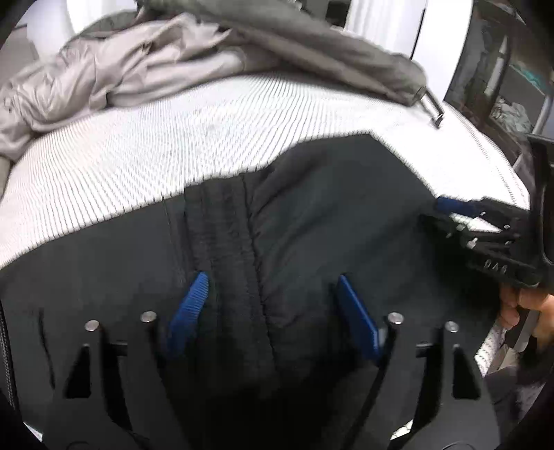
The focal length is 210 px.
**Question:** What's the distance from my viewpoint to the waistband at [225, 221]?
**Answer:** 162mm

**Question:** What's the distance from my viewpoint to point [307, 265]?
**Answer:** 148mm

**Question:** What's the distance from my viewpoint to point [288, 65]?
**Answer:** 525mm

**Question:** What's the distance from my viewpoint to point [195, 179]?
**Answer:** 254mm

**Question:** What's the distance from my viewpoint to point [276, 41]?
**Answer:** 381mm

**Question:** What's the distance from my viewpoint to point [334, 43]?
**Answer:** 364mm

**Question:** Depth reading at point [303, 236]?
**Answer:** 160mm

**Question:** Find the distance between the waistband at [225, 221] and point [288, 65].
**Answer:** 595mm

